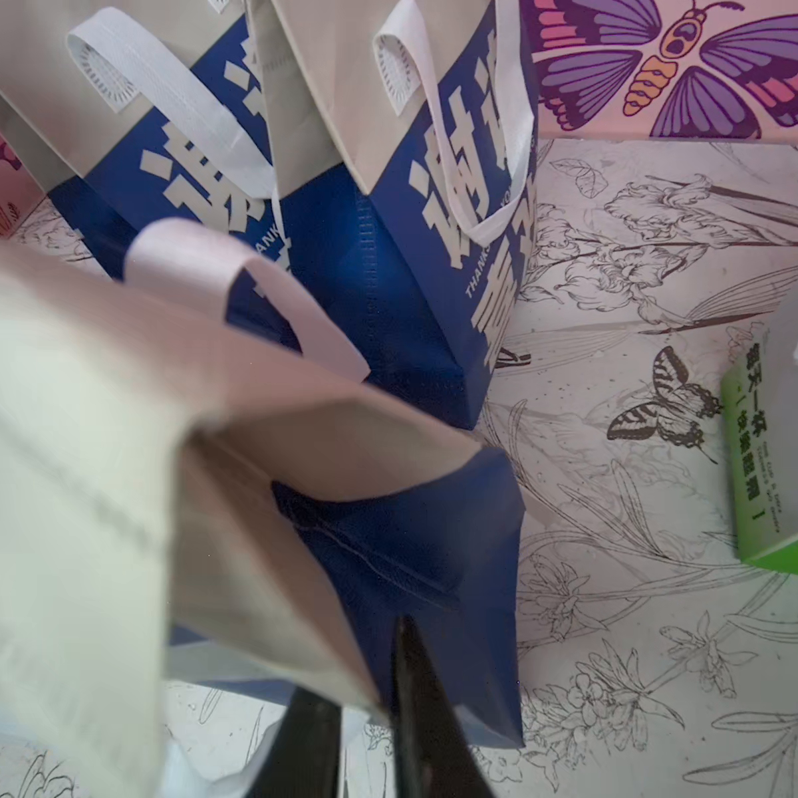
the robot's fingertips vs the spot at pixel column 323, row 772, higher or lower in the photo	higher
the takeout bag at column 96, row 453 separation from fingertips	0.072 m
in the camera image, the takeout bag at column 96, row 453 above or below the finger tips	above
